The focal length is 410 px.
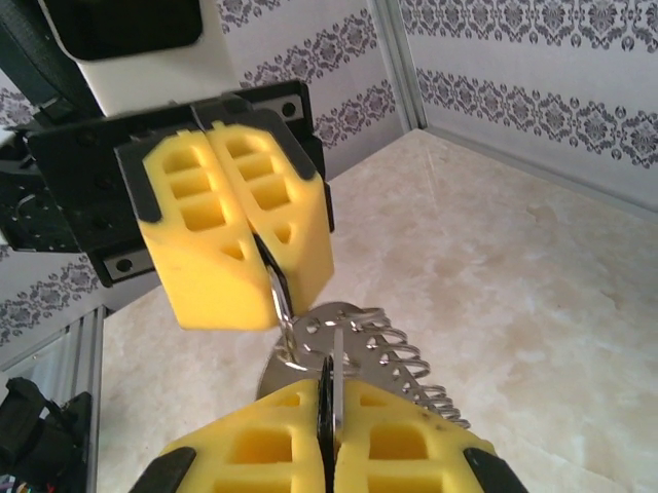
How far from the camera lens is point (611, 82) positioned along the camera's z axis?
450 millimetres

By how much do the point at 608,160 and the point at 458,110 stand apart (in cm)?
28.8

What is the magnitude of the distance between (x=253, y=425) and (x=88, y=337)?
76.7 cm

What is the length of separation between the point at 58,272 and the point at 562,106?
2.753 ft

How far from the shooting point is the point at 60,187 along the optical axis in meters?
0.133

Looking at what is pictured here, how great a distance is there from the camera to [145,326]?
2.202 ft

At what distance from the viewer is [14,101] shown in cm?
57.5

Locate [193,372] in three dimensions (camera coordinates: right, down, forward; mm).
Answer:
(-186, 167, 552)

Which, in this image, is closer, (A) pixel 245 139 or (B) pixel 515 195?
(A) pixel 245 139

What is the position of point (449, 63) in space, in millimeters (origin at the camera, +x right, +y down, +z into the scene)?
(202, -316, 675)

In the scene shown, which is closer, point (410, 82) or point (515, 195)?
point (515, 195)

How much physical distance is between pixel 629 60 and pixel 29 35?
52.1 centimetres

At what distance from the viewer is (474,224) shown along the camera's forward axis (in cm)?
55.9

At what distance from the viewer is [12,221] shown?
0.722 ft

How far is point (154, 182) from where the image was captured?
0.358 feet

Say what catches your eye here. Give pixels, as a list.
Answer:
- keyring (355, 334)
- chain-like strip (416, 372)

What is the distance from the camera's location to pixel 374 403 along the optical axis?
80 millimetres

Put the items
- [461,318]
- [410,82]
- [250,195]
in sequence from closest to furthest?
[250,195] → [461,318] → [410,82]
